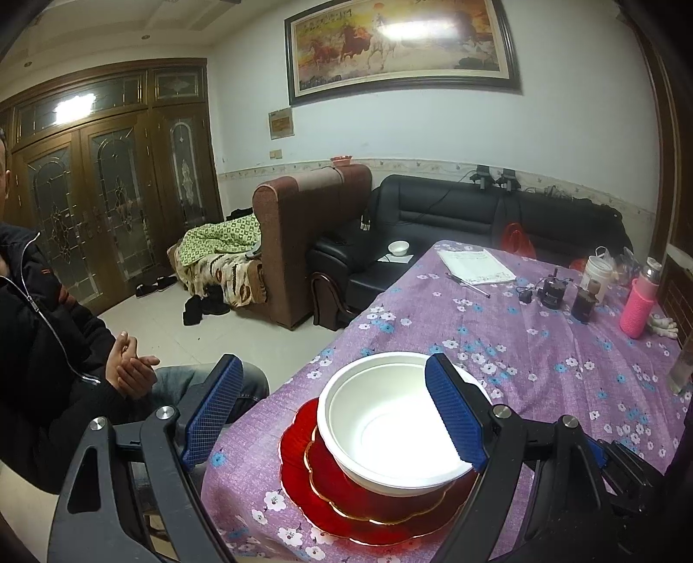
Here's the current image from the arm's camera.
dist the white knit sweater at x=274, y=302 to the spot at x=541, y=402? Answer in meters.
no white knit sweater in view
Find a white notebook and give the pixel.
x=477, y=266
